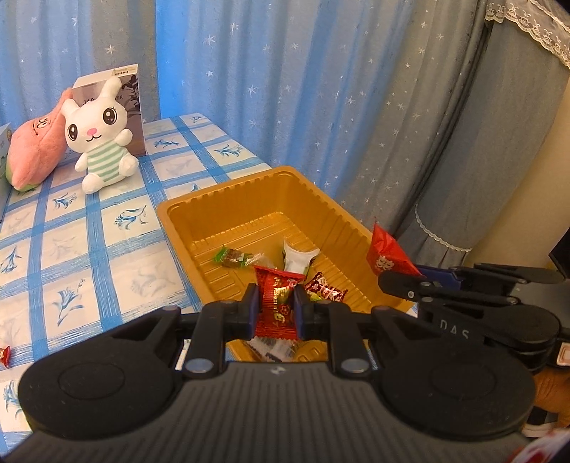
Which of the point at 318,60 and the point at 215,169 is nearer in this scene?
the point at 215,169

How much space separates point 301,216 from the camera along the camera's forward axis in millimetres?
389

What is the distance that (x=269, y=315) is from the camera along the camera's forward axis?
14.0 centimetres

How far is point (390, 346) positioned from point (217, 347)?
0.171ft

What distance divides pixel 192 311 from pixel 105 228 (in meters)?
0.20

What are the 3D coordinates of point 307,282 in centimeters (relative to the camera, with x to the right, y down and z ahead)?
(3.7, 7.1, 32.8)

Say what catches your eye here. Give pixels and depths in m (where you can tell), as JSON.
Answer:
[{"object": "green-ended candy", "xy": [233, 257], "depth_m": 0.326}, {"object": "white packet", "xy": [298, 260], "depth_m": 0.324}, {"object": "gold plastic tray", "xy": [178, 221]}, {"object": "red patterned candy", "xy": [326, 289], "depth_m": 0.305}, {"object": "larger red snack packet", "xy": [387, 253], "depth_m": 0.193}, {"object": "pink plush", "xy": [34, 150]}]

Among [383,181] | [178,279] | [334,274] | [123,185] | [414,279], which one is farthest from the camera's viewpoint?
[383,181]

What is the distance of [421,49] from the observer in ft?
2.40

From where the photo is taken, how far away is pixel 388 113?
931 millimetres

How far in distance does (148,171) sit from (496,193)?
45.49 inches

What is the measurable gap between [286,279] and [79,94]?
490 millimetres

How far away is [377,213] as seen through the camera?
1260mm

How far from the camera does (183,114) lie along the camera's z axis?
66.7cm

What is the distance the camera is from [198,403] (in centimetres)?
4.6

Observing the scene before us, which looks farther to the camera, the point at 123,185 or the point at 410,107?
the point at 410,107

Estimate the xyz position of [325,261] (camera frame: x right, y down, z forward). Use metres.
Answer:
(0.065, 0.050, 0.358)

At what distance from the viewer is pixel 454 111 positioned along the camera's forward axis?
2.845 ft
